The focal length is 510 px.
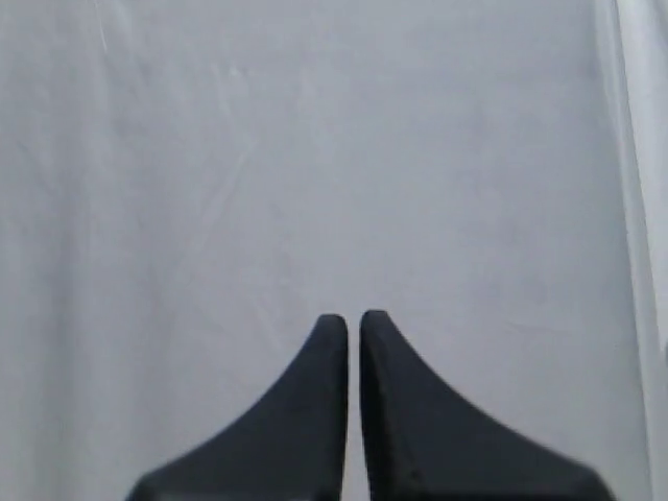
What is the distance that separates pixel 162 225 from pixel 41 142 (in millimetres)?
260

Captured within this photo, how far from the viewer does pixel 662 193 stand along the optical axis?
30.12 inches

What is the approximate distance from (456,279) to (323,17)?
0.509 meters

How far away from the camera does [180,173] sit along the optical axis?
85.7cm

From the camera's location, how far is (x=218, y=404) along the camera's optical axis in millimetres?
774

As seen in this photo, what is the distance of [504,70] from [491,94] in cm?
5.0

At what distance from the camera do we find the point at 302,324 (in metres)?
0.796

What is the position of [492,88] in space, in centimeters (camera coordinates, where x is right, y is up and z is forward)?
(26.7, 23.7, 87.0)

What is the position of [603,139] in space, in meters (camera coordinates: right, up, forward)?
(0.438, 0.145, 0.839)

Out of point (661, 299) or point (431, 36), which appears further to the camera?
point (431, 36)

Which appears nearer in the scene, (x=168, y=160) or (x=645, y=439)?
(x=645, y=439)

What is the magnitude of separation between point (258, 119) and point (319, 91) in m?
0.116

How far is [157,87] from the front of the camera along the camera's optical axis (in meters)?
0.892

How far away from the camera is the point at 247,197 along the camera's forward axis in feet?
2.771

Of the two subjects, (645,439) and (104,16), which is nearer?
(645,439)

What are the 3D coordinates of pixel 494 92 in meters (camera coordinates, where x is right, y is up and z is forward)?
(0.270, 0.230, 0.868)

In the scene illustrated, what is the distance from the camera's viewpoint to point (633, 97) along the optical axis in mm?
817

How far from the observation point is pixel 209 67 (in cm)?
89.7

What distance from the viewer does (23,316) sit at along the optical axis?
811 millimetres

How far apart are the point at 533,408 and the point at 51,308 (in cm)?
74.3

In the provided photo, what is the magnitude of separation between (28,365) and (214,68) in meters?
0.562
